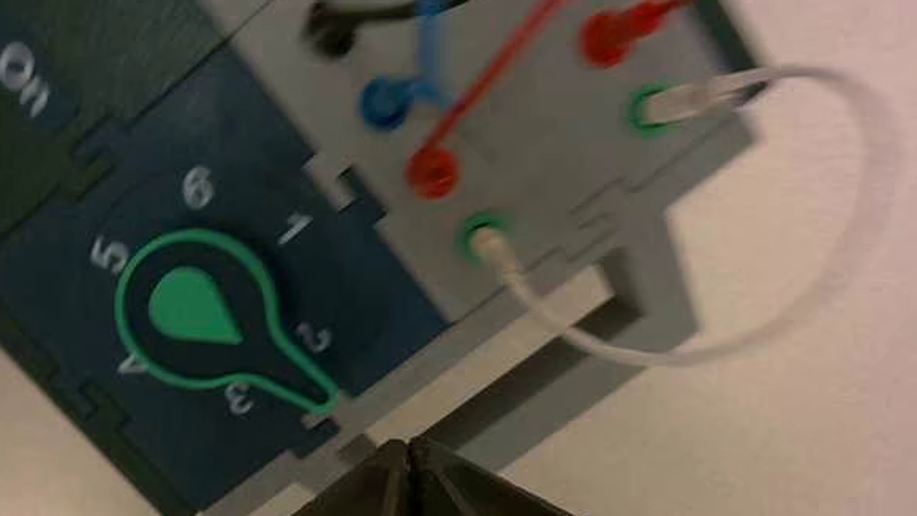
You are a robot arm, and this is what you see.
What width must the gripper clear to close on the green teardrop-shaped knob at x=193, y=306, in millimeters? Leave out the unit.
19
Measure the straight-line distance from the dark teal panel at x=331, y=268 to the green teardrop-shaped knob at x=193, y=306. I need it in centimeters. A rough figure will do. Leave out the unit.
4
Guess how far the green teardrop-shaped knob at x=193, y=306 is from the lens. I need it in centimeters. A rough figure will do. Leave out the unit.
17
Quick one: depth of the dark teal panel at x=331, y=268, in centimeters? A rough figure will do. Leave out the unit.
19
